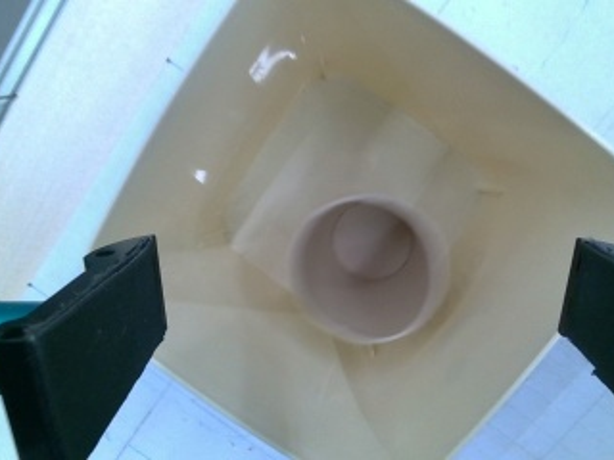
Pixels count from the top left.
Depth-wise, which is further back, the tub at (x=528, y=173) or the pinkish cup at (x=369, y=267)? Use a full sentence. Of the tub at (x=528, y=173) and the pinkish cup at (x=369, y=267), the one sitting further away is the pinkish cup.
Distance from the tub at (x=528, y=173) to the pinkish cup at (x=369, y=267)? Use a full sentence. The straight-line distance between the pinkish cup at (x=369, y=267) and the tub at (x=528, y=173) is 12.0 cm.
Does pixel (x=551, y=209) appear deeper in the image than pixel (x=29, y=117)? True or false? False.
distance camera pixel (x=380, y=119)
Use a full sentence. From where the picture was taken, pixel (x=380, y=119) is about 27.1 cm away.
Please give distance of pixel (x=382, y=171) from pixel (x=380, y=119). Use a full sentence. The direct distance between pixel (x=382, y=171) and pixel (x=380, y=119) works out to 3.4 cm.
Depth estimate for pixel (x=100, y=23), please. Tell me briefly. Along the camera's viewing axis, pixel (x=100, y=23) is 29.4 cm out.
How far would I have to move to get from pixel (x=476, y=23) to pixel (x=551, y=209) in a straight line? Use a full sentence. The actual distance between pixel (x=476, y=23) and pixel (x=551, y=209) is close to 14.1 cm.
